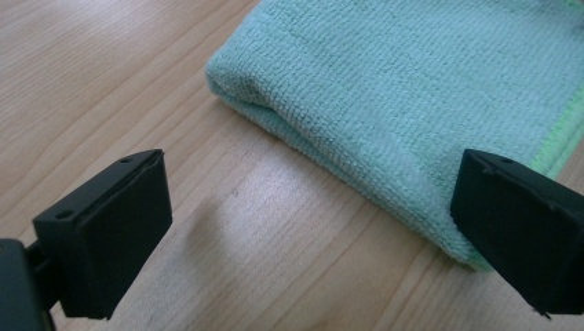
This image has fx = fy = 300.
Can you tell how far point (121, 18) is from the camera in metres?
Answer: 0.152
Which one's nearer, point (182, 170) or the cloth at pixel (413, 117)?
Answer: cloth at pixel (413, 117)
Is point (237, 119) nearer the camera than point (429, 159) is? True or false?
Answer: false
